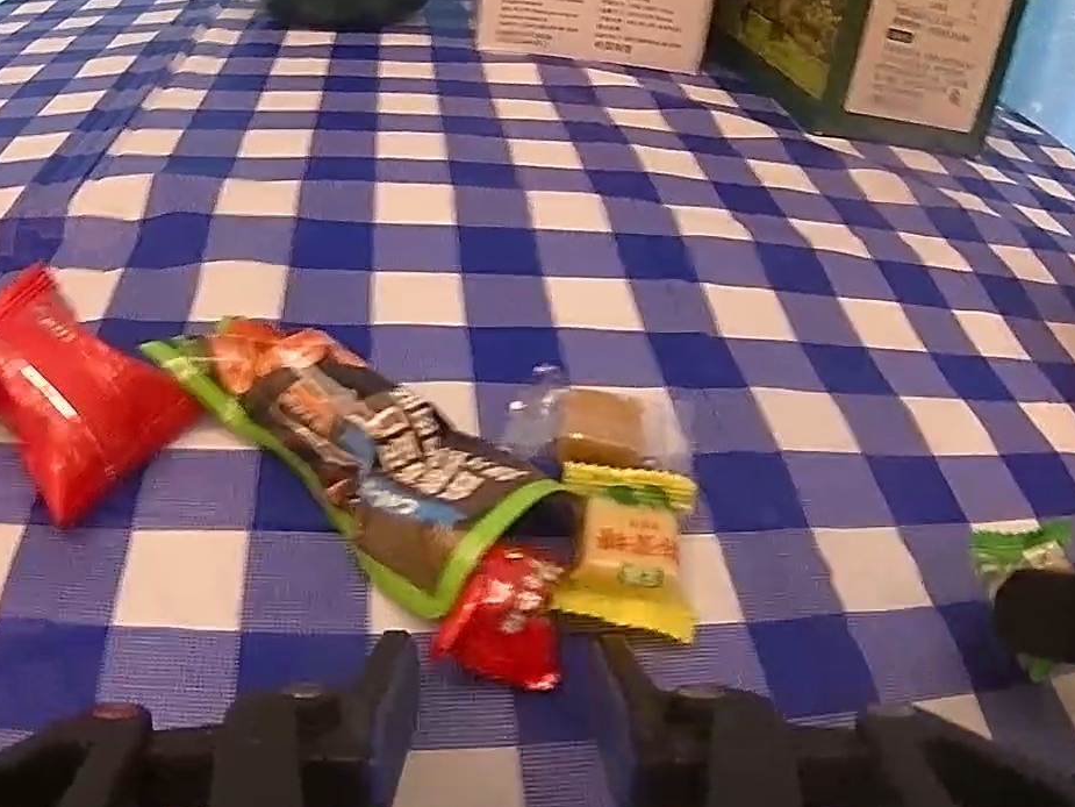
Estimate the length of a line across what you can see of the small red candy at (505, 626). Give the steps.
Actual span ≈ 2.7 cm
Edge pixels: (490, 678), (529, 549)
Span in pixels = √((529 - 490)² + (678 - 549)²) = 135 px
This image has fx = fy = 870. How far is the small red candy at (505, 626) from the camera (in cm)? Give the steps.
Distance = focal length · actual span / span in pixels = 870 · 2.7 / 135 = 17.4 cm
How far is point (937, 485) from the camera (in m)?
0.235
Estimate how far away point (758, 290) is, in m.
0.297
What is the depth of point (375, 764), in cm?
9.4
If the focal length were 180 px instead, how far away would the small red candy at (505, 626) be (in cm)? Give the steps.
Distance = focal length · actual span / span in pixels = 180 · 2.7 / 135 = 3.6 cm
